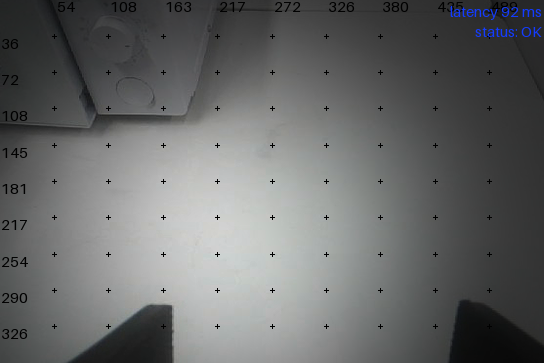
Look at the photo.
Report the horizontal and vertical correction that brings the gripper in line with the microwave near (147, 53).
Shift 14.4 centimetres left and 4.5 centimetres up.

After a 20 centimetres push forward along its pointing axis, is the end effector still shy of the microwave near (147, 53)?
yes

